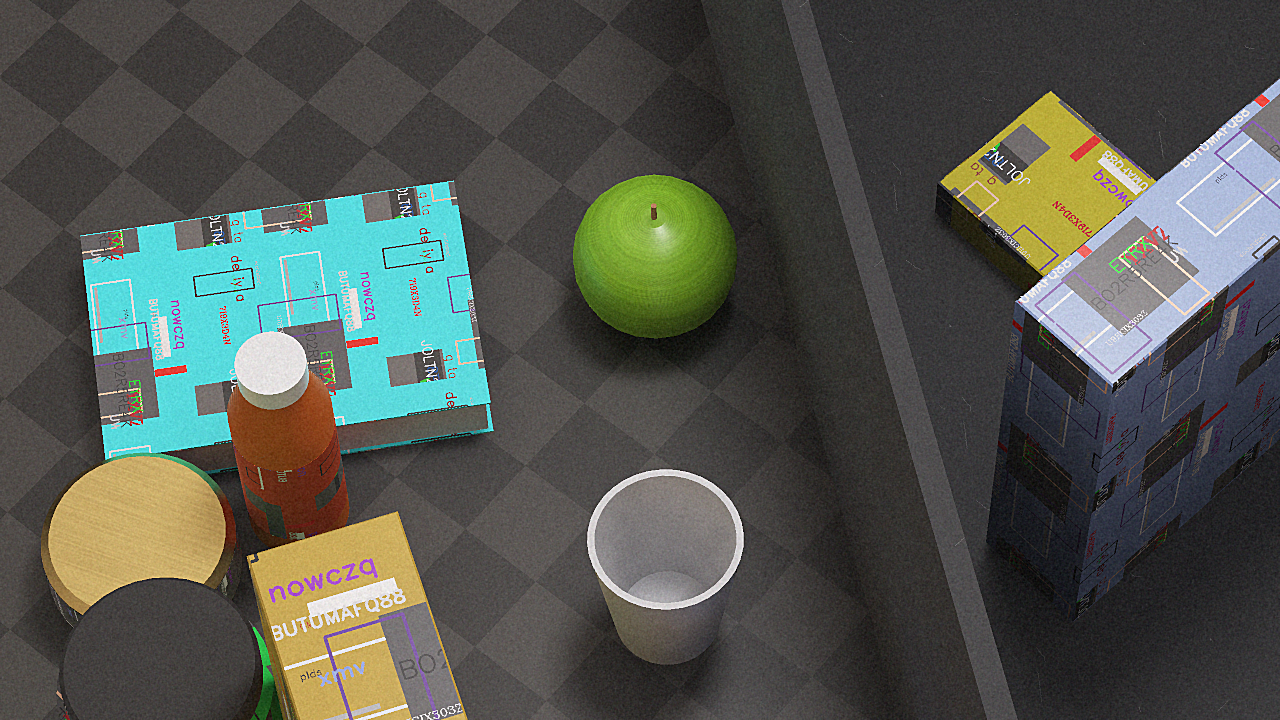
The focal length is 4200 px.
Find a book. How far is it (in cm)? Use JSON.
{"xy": [306, 283], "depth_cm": 189.0}
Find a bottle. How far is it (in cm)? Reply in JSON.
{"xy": [285, 443], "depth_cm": 176.8}
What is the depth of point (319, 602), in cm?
158.9
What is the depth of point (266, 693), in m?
1.691
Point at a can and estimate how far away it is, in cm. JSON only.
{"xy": [137, 530], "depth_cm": 182.2}
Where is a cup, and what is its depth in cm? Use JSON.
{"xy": [666, 561], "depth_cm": 183.6}
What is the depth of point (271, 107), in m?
1.968
